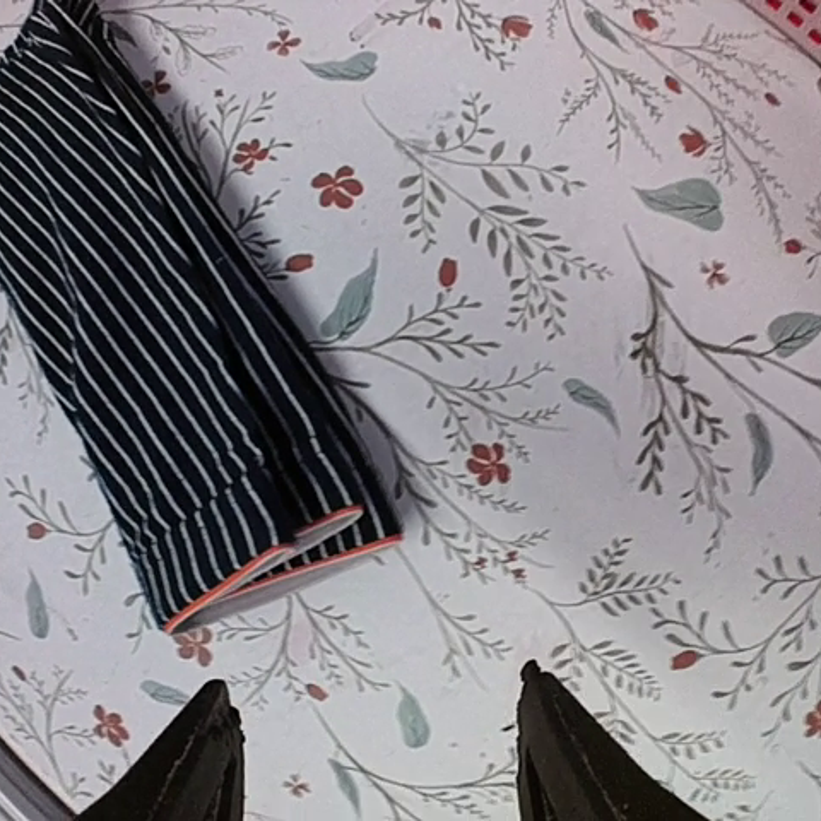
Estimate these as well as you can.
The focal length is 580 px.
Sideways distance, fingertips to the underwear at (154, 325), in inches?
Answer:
2.7 in left.
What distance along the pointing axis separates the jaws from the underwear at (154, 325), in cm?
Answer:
10.7 cm.
